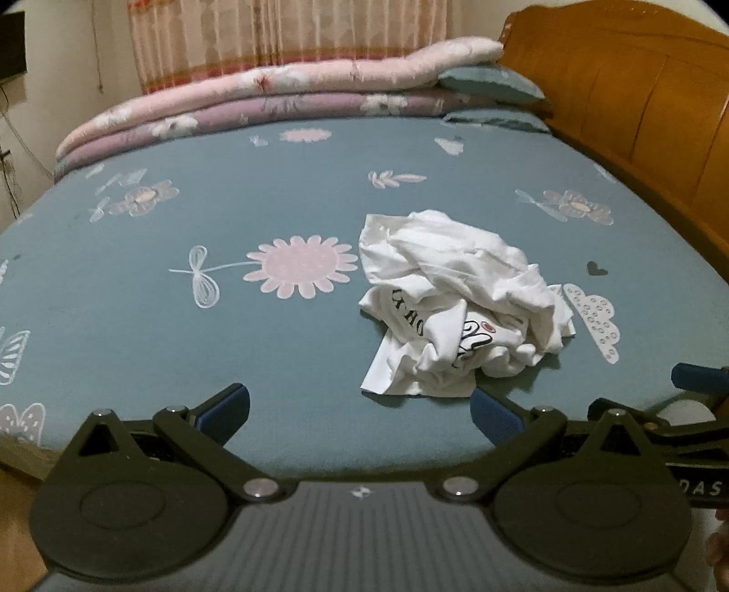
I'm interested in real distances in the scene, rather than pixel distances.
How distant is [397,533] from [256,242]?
0.477m

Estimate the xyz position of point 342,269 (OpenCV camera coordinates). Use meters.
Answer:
(-0.023, -0.047, 0.430)

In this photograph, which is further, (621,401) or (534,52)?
(534,52)

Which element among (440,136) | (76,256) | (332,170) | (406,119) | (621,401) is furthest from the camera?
(406,119)

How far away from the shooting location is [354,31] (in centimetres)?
185.1

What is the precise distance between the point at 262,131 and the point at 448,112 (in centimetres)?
65.9

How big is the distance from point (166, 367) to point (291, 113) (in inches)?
39.51

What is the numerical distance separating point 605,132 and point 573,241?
661 mm

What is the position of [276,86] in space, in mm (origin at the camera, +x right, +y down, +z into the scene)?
(-294, -763, 975)

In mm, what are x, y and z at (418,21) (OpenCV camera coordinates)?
(418, -2077, 1797)

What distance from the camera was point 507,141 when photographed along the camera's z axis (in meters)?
0.897

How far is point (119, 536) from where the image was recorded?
0.037 m

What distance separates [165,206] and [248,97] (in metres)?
0.677

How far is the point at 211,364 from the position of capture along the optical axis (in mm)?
326

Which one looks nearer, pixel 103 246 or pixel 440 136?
pixel 103 246

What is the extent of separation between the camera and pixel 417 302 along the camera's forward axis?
0.973 feet

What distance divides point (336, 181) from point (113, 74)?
267.4cm

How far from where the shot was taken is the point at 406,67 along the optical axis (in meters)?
0.955

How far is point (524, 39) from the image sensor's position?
3.603 ft

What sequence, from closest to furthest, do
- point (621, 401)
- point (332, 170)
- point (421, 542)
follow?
1. point (421, 542)
2. point (621, 401)
3. point (332, 170)

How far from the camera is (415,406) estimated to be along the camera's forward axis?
298 millimetres

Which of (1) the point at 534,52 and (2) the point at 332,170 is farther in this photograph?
(1) the point at 534,52

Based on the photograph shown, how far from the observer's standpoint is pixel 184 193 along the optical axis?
0.623 m
